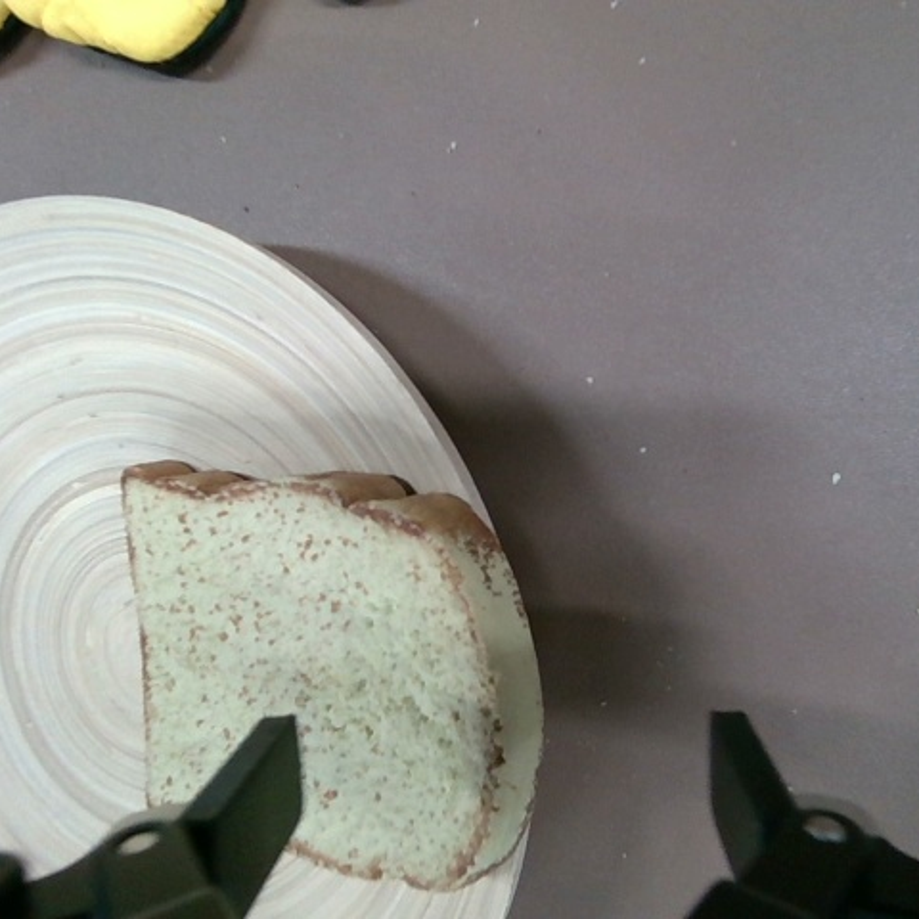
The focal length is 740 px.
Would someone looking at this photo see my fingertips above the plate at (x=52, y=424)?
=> No.
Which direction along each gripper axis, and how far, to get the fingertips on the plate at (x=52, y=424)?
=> In the end effector's own frame, reaching the plate at (x=52, y=424) takes a move of 6.2 inches to the left, 2.5 inches up and 3.7 inches forward.
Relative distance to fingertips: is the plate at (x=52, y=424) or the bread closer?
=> The hand is nearer to either the plate or the bread, and that one is the bread.
